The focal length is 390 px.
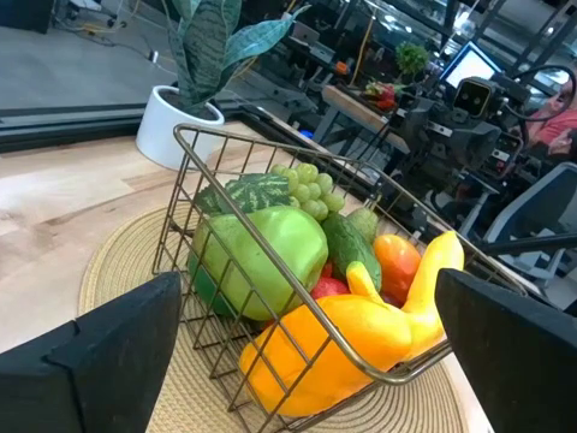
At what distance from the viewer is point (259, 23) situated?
0.47 m

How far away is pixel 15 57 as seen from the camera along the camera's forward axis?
2466 millimetres

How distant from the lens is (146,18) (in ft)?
14.14

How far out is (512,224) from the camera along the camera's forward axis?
97.27 inches

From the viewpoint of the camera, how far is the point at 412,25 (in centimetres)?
365.4

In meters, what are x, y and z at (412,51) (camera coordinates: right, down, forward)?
(1.000, -1.335, 3.188)

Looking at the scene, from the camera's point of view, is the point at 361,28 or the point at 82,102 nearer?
the point at 82,102

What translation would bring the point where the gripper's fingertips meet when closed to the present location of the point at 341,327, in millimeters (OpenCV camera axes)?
(24, 42, 110)

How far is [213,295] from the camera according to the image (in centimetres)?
26.5

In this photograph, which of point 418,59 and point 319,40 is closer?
point 418,59

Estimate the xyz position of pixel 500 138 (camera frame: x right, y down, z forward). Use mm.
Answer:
(288, -105, 540)

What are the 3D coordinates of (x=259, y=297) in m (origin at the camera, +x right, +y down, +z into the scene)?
(-0.018, 0.048, 0.230)

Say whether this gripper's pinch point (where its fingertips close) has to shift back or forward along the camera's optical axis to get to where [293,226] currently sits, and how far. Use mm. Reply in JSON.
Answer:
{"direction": "forward", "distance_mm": 148}

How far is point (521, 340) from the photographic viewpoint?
0.250ft

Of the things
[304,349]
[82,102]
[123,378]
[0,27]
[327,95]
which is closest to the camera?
[123,378]

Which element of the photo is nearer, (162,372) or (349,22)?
(162,372)

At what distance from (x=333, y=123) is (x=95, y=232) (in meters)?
2.00

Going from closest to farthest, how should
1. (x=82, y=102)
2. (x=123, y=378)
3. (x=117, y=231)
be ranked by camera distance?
1. (x=123, y=378)
2. (x=117, y=231)
3. (x=82, y=102)

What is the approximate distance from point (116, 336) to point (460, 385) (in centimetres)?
44.0

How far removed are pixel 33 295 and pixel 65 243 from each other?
60mm

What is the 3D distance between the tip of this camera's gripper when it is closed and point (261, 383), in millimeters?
163

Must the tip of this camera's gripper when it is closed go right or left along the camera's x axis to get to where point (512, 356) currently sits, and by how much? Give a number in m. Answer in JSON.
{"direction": "right", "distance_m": 0.039}

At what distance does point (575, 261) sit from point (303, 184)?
4399 millimetres

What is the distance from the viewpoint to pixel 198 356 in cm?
28.2

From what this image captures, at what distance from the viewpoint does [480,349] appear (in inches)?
3.50

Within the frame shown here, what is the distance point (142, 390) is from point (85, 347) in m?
0.02

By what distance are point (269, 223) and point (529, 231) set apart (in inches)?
106.23
